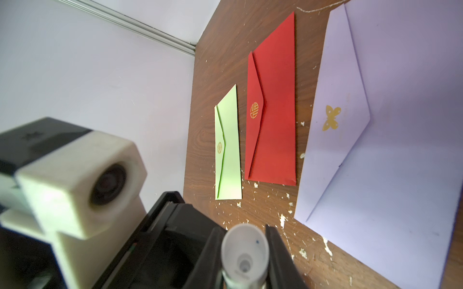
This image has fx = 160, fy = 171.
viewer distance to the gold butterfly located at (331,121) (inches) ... 7
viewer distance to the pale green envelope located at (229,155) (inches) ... 15
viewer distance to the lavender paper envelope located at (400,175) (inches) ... 5
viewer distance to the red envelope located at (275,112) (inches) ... 10
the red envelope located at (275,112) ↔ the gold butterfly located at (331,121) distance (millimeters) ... 98
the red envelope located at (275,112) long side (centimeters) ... 25
